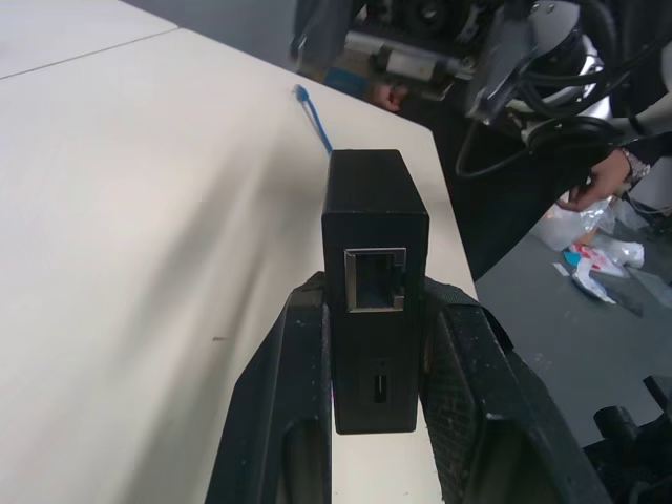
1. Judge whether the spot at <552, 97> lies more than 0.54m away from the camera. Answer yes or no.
no
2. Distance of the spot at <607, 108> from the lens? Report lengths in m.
0.326m
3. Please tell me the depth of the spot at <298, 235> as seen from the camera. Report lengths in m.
0.275m
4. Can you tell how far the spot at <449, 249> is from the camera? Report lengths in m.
0.340m
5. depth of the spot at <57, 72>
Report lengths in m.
0.318m
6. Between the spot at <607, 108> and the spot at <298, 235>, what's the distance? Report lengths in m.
0.267m
